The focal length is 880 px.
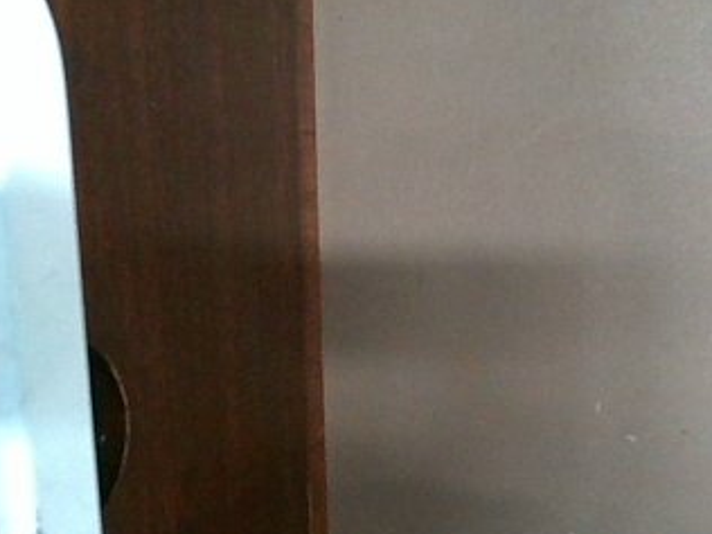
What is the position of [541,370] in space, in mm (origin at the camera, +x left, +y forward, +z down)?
(-51, 236, 29)

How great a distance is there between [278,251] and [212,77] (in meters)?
0.052

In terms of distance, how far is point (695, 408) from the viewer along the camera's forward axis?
0.723 feet

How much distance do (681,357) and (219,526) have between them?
4.91 inches

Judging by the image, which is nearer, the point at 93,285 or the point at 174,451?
the point at 93,285

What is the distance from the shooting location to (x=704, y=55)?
0.211 meters

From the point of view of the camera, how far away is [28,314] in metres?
0.110

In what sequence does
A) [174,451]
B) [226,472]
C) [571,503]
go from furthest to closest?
[571,503]
[226,472]
[174,451]

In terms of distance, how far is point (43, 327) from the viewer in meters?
0.112

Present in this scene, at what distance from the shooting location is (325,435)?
26.7cm

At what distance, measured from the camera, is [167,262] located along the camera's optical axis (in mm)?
192

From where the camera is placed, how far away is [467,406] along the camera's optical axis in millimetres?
247

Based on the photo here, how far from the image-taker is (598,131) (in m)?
0.223

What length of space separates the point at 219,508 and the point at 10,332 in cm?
11.7

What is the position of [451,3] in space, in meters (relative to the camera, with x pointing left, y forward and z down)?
(-0.026, 0.236, -0.070)

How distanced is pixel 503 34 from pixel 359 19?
0.137 ft

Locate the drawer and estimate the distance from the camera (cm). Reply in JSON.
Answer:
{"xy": [194, 318], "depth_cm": 20.3}

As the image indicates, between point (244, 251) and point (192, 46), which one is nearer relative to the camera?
point (192, 46)
